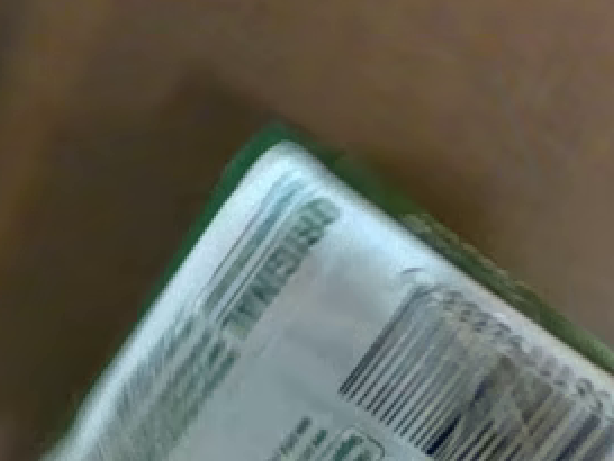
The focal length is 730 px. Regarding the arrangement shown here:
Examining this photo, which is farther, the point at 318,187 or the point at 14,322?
the point at 14,322

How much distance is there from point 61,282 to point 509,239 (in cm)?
6.7

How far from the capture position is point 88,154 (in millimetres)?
110

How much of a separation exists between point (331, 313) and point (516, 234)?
0.039 meters

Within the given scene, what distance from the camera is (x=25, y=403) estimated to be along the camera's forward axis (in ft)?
0.375

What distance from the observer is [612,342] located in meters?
0.103

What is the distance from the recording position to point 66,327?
11.3cm

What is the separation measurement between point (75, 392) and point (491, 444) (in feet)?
0.224

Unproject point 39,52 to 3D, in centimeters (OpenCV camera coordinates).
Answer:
(-4.1, -2.7, 11.0)

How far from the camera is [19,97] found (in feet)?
0.364

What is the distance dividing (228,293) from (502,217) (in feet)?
0.146

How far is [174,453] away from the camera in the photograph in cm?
7.8

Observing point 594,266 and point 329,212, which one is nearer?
point 329,212

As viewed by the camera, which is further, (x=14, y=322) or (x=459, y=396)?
(x=14, y=322)

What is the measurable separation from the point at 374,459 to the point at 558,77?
0.057 m

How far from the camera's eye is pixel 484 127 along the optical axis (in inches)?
4.07

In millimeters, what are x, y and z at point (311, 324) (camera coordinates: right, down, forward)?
(0, 10, 75)

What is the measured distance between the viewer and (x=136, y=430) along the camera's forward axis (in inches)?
3.11

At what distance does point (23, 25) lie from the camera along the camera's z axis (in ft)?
0.361

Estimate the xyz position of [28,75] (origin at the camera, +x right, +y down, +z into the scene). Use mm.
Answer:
(-43, -24, 111)
